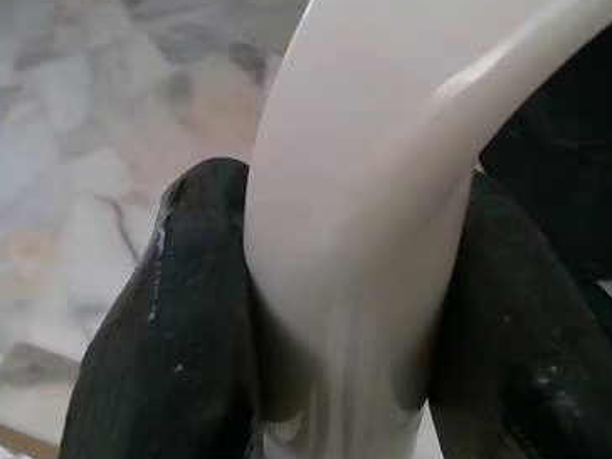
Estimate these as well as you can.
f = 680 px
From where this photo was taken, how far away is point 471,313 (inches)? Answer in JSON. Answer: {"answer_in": 2.7}
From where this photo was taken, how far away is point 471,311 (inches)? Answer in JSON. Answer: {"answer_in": 2.7}
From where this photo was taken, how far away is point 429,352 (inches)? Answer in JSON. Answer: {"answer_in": 2.9}
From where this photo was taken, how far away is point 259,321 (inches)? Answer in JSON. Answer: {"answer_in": 2.7}
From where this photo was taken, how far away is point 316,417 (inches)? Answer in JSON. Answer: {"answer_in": 3.0}
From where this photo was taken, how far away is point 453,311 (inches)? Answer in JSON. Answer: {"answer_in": 2.8}
